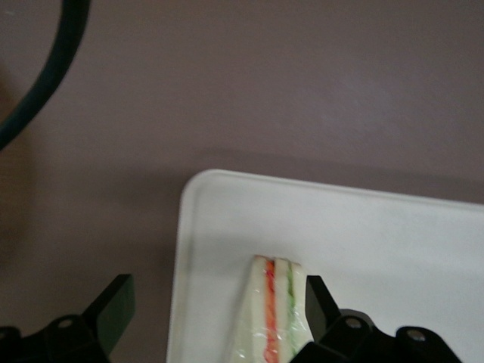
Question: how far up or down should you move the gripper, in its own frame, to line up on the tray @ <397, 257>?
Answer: 1.3 inches down

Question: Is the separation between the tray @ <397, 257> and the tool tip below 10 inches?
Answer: yes

